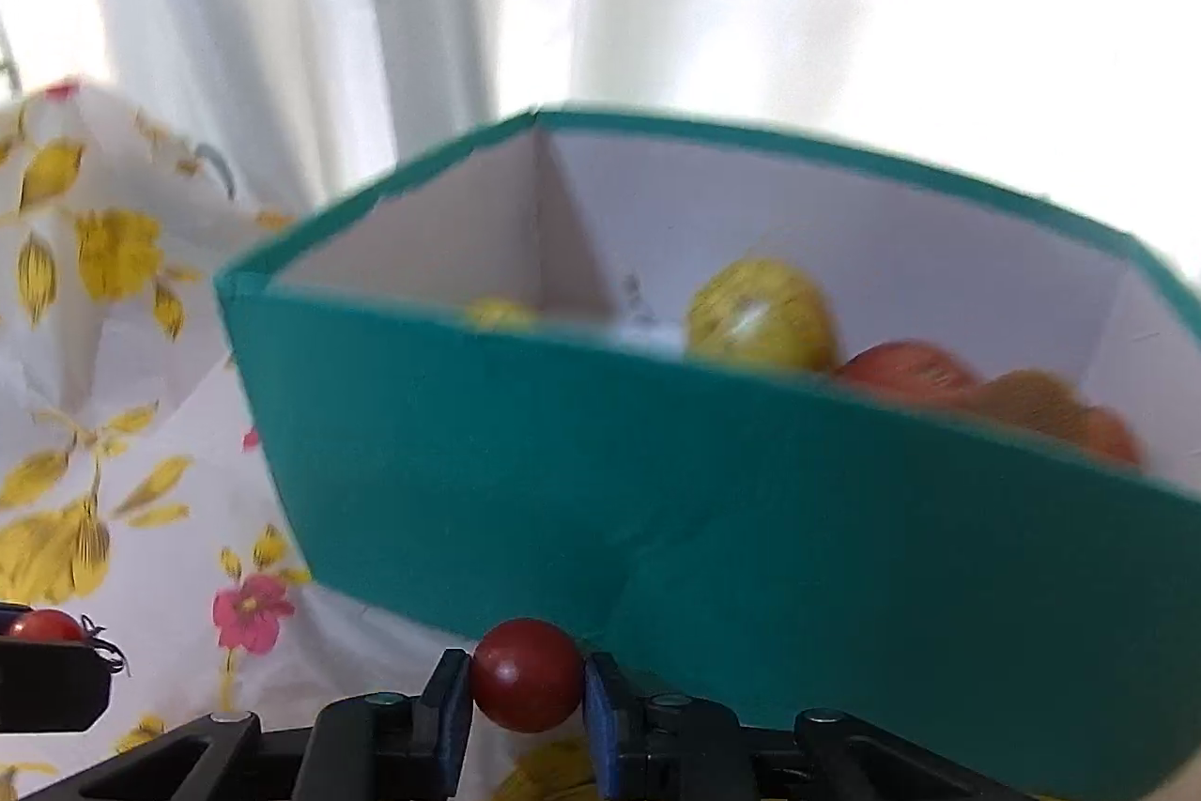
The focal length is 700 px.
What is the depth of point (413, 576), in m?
0.194
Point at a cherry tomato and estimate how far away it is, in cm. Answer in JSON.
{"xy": [526, 664], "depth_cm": 11.7}
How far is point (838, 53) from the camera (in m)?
0.309
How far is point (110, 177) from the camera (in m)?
0.318
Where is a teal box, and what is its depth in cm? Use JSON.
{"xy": [777, 545], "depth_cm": 13.2}
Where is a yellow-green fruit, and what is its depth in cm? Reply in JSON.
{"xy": [761, 316], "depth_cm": 25.0}
